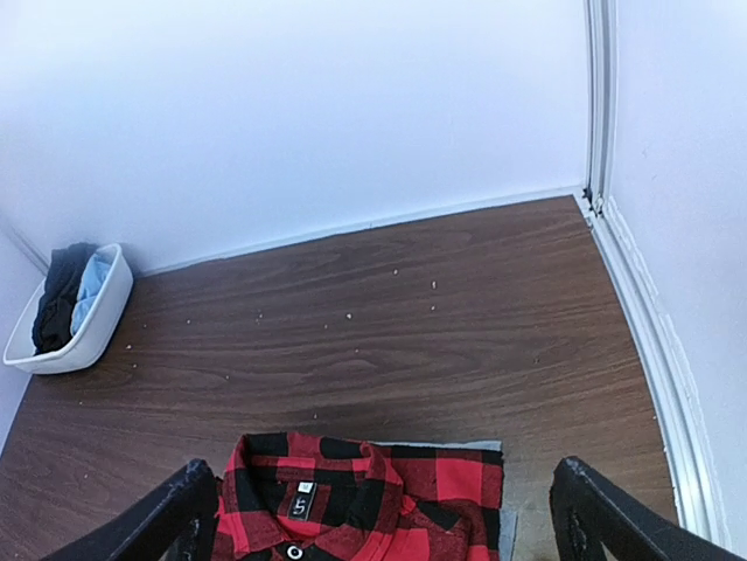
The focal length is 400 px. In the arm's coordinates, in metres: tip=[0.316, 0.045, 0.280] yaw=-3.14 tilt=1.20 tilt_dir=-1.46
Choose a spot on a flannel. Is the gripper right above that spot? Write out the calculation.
Flannel: at (362, 503)
Where the gripper would land: (463, 546)
Offset right in the picture: about -0.068 m
Offset up in the picture: about 0.036 m
Picture right, in the arm's axes = (cos(yaw), sin(yaw)) = (cos(-3.14), sin(-3.14)) = (-1.000, -0.002)
Picture up, in the arm's axes = (-sin(yaw), cos(yaw)) = (0.002, -1.000)
Move = offset right * picture right + offset up * picture up = -0.068 * (-1.000, -0.002) + 0.036 * (0.002, -1.000) = (0.068, -0.036) m
New position = tip + move = (0.316, 0.045) + (0.068, -0.036) = (0.384, 0.009) m
Distance to move = sqrt(0.068^2 + (-0.036)^2) = 0.077 m
Lined up (within 0.02 m)? 0.077 >= 0.02, so no
